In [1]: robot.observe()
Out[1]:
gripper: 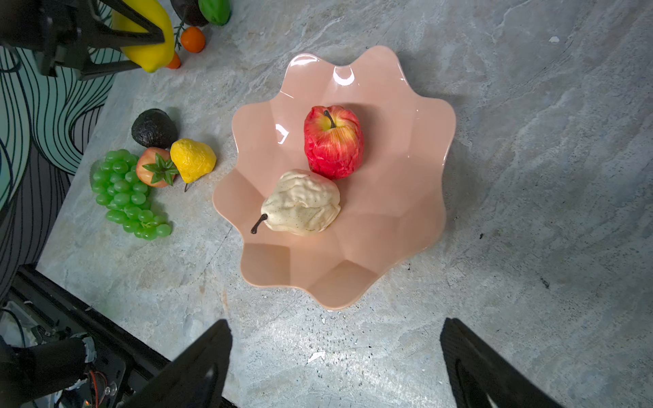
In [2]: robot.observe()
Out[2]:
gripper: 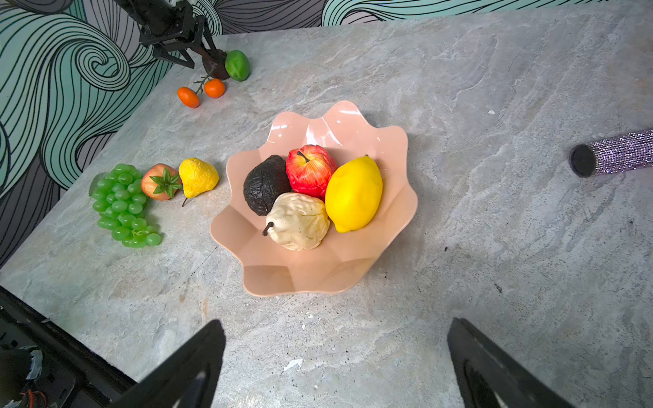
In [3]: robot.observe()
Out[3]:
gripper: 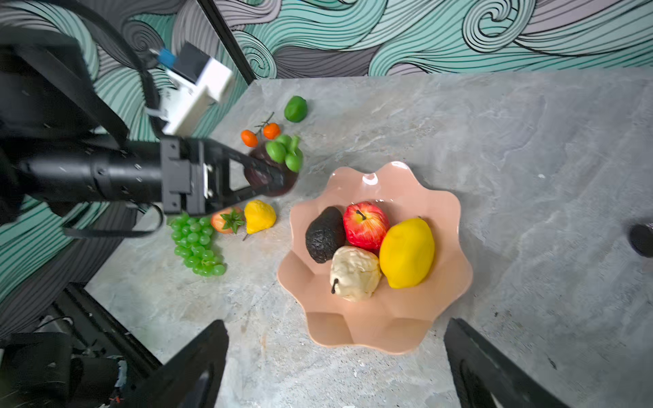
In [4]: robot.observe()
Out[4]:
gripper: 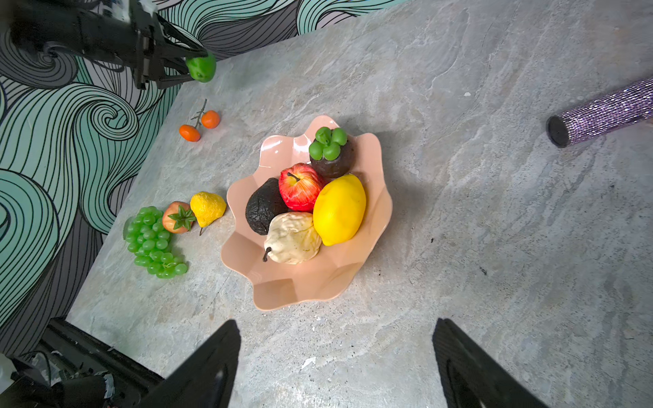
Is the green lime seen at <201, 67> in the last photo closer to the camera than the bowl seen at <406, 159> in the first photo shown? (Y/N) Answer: N
